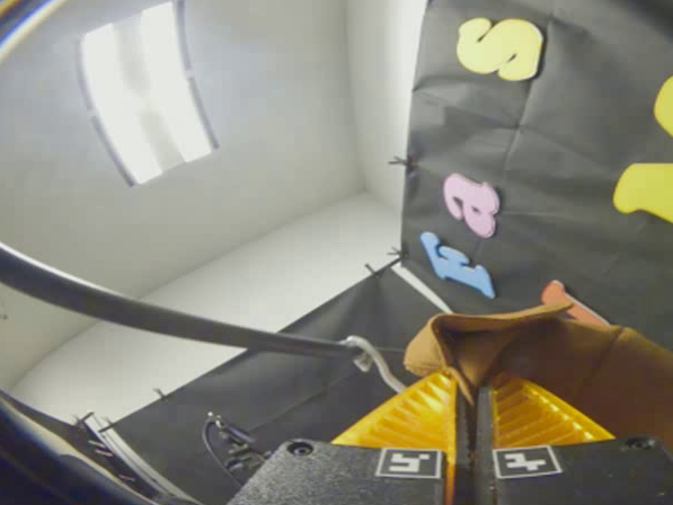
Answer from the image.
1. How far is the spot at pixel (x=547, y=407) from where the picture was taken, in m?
It's 0.08 meters away.
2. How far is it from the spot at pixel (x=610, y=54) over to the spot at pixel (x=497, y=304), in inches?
32 inches or so.
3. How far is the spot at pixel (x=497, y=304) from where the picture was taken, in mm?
900 millimeters, roughly.
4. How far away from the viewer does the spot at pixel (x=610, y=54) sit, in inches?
It's roughly 12 inches from the lens.
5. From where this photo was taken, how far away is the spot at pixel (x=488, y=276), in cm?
It's 89 centimeters away.
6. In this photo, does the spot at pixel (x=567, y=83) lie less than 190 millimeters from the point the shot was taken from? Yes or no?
no
